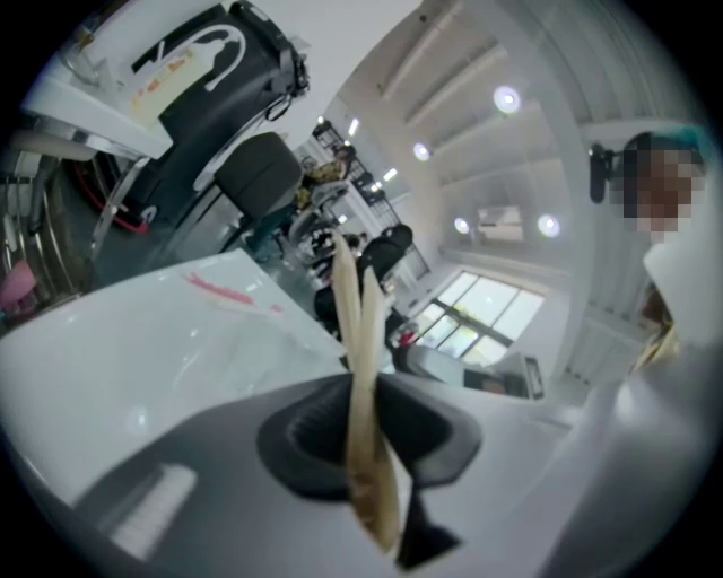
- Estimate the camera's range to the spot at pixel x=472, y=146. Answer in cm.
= 349.6
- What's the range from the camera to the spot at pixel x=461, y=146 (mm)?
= 3758
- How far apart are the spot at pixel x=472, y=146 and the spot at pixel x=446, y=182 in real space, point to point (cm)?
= 165.5
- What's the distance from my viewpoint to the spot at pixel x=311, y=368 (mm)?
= 260
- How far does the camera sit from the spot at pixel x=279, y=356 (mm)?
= 213
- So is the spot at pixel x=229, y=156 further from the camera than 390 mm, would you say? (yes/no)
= Yes
